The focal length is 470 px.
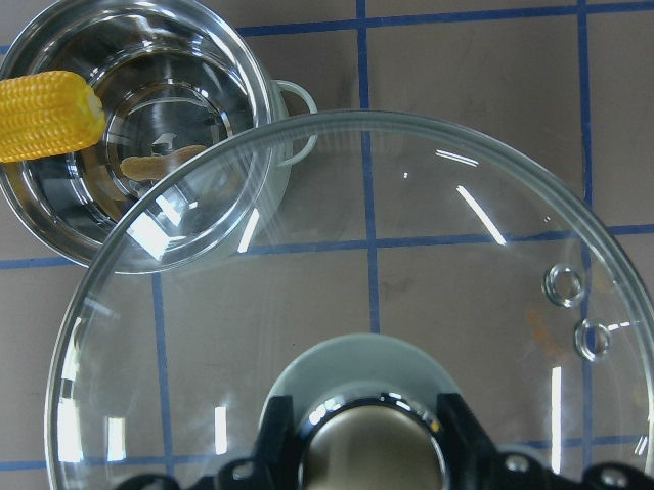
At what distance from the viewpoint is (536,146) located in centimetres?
50.6

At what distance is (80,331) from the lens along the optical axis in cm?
20.4

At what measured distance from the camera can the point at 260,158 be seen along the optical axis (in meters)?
0.215

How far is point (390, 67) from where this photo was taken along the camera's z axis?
50.7 cm

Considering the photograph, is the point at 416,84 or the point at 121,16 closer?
the point at 121,16

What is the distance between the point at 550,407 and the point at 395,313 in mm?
179

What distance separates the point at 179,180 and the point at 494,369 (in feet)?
1.317

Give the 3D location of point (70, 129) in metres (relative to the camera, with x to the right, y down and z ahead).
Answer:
(-0.184, -0.083, 0.340)

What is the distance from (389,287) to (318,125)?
328mm

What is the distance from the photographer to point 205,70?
1.505 ft

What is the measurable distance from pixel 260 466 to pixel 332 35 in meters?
0.483

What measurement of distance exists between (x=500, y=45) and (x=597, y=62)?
0.104 meters

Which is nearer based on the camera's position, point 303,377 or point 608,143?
point 303,377

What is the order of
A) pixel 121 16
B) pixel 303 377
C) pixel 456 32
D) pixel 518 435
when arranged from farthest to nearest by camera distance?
pixel 456 32, pixel 518 435, pixel 121 16, pixel 303 377

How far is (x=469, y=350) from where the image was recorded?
497mm

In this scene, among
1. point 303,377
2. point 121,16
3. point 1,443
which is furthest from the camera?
point 1,443

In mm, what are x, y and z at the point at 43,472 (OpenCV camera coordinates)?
(-331, 266, 554)

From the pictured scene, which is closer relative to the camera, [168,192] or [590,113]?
[168,192]

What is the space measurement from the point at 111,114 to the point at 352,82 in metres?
0.250

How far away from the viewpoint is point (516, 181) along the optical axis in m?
0.204

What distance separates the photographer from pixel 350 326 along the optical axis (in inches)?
20.23

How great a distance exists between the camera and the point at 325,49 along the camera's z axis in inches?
20.01

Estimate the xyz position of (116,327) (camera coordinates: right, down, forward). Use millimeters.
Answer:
(-96, 38, 216)
